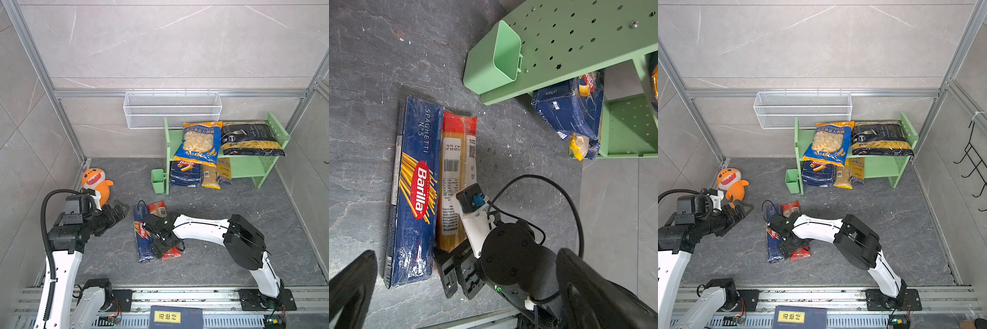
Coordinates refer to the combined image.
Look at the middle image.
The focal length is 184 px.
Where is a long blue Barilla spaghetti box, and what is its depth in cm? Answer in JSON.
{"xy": [413, 193], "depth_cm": 28.2}
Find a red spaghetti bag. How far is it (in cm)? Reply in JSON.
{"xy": [458, 159], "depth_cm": 34.4}
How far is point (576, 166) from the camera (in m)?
0.78
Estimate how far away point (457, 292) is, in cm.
37.1
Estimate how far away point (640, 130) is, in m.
0.59
